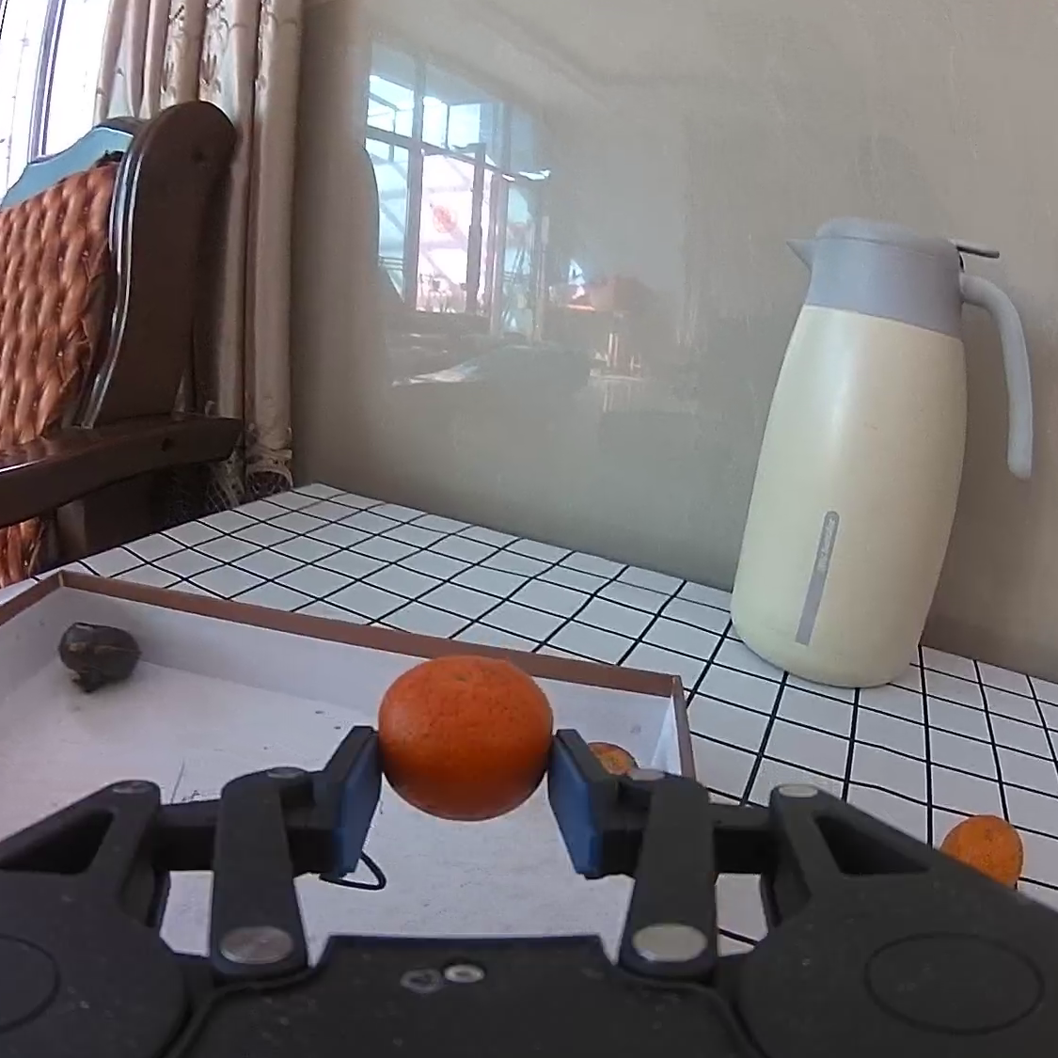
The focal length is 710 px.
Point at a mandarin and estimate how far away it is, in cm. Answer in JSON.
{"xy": [464, 735], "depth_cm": 13.2}
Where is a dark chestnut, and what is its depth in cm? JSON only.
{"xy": [100, 655], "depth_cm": 31.4}
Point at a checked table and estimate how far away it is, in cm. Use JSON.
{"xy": [953, 721], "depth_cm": 34.1}
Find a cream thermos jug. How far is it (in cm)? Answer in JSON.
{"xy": [872, 467], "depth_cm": 33.2}
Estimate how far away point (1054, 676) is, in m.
0.40
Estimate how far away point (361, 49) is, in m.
0.56
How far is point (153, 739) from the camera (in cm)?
29.5
